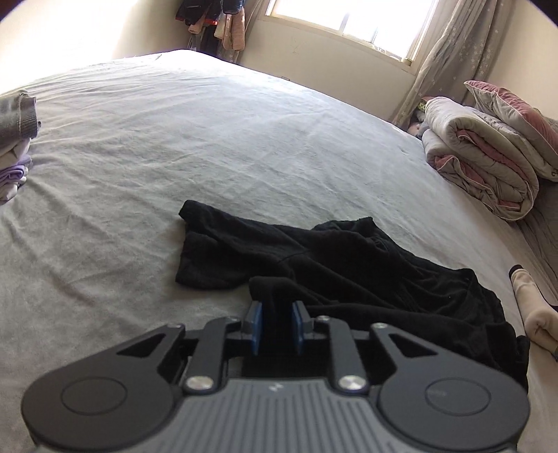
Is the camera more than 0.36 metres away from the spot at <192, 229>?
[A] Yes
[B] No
[B] No
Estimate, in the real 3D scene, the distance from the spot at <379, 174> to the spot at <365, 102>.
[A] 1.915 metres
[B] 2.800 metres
[A] 1.915 metres
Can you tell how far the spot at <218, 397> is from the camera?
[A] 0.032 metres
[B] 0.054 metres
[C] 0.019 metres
[B] 0.054 metres
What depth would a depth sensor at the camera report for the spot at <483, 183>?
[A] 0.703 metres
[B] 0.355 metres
[A] 0.703 metres
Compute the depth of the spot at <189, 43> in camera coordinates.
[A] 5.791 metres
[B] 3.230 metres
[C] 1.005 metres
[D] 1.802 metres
[D] 1.802 metres
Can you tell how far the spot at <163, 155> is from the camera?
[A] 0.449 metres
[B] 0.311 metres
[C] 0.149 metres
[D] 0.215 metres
[B] 0.311 metres
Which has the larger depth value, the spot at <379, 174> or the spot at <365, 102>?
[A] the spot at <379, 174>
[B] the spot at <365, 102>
[B] the spot at <365, 102>
